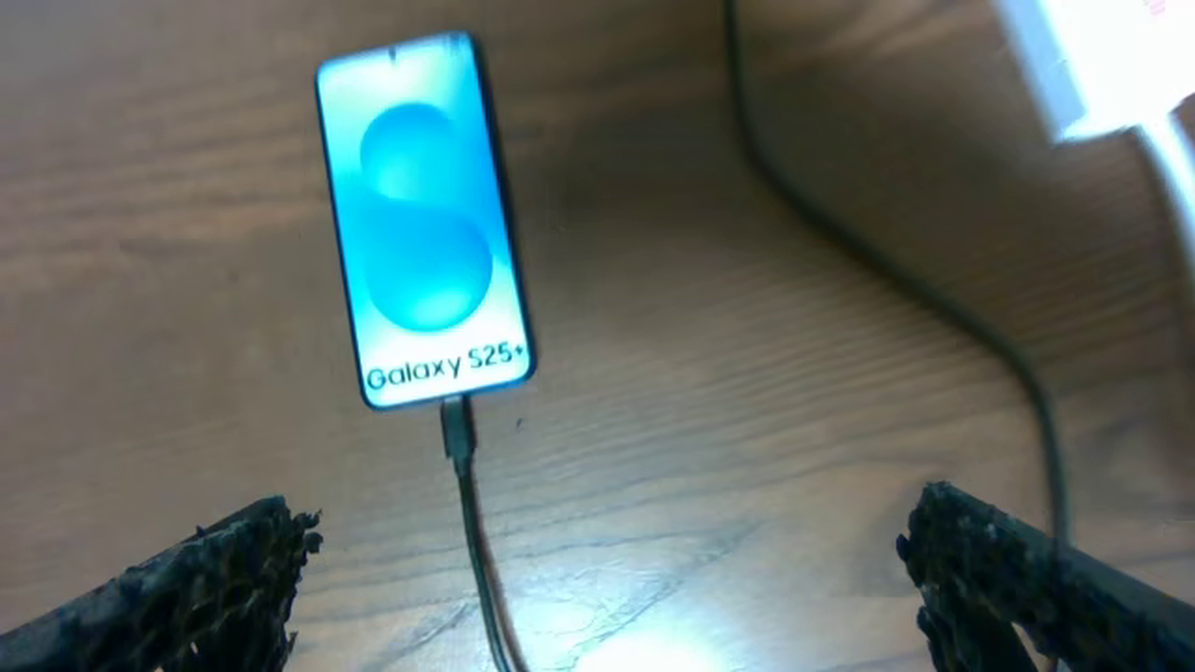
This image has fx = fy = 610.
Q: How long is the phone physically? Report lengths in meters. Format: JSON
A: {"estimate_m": 0.161}
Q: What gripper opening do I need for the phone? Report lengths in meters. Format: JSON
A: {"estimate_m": 0.072}
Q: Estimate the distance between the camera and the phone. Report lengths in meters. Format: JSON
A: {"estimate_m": 0.252}
